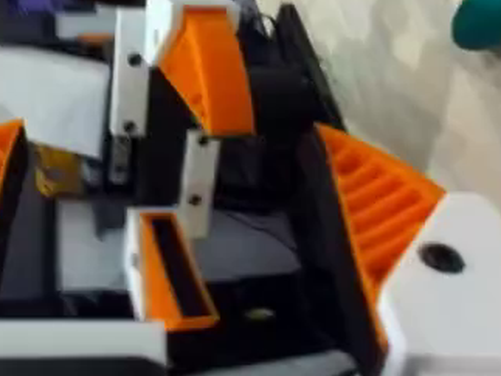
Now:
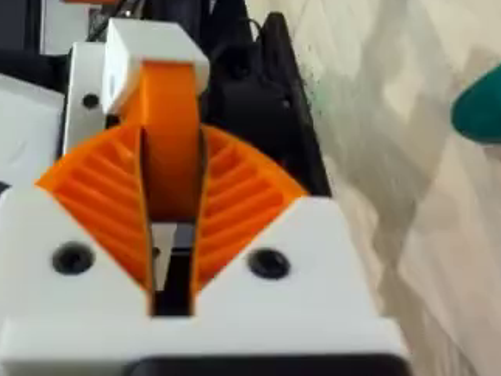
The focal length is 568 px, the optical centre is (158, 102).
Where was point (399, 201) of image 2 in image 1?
[418, 144]
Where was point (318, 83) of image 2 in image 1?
[332, 54]
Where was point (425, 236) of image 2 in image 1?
[448, 160]
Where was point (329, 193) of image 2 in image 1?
hidden
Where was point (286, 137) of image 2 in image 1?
[309, 110]
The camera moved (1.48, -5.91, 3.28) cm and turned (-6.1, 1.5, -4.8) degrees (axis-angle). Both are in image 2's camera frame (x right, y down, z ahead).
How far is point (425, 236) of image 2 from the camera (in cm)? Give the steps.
In image 1: (448, 160)
Lens distortion: small
With the camera's turn undone = (448, 160) rotated by (6.1, -1.5, 4.8) degrees = (424, 122)
Parallax in y = 122 - 236 = -114 px
Pixels from centre = 122 - 102 = 20 px
Depth = (focal length * move down - pixels from centre * move ahead) / parallax = (568 * (-5.91) - 20 * 3.28) / (-114) = (-3356.88 - 65.6) / (-114) = -3422.48 / (-114) = 30.0 cm
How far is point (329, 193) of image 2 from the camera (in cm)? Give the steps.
In image 1: hidden, so can't triangulate
Depth by eye ~ 39.8 cm
